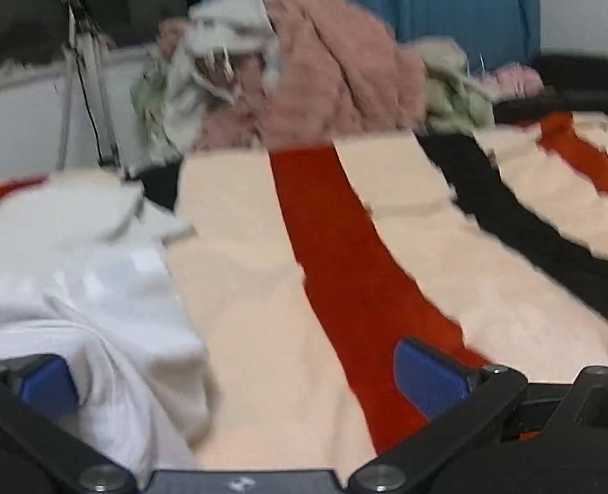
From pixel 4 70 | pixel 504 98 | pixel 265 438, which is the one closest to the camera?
pixel 265 438

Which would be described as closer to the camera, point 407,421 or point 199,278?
point 407,421

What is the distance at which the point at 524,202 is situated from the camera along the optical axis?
49.9 centimetres

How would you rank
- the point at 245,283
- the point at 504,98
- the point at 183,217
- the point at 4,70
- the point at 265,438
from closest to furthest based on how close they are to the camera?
the point at 265,438 → the point at 245,283 → the point at 183,217 → the point at 504,98 → the point at 4,70

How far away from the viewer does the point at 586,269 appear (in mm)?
353

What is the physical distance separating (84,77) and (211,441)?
54.00 inches

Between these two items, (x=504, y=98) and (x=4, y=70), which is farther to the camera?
(x=4, y=70)

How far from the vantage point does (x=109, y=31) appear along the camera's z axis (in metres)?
1.576

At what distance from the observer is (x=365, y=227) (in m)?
0.449

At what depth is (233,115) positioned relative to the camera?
3.933ft

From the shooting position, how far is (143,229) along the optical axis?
0.419 m

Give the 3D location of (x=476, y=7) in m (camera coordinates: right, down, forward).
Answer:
(0.746, -0.973, 1.695)

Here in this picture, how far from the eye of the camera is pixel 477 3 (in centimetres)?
168.9

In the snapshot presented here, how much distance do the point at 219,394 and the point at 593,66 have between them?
1.779 metres

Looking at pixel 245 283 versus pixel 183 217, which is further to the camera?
pixel 183 217

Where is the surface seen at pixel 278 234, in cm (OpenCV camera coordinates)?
(-2.3, -1.1, 43.7)

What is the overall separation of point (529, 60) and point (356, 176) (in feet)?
5.651

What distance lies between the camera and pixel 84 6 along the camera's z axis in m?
1.144

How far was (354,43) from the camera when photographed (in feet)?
3.751

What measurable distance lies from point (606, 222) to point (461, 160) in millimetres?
215

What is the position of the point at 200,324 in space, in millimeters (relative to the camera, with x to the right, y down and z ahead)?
(-66, 50, 297)

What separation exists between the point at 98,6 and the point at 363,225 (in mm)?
1636

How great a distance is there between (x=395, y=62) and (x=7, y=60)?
146.4cm
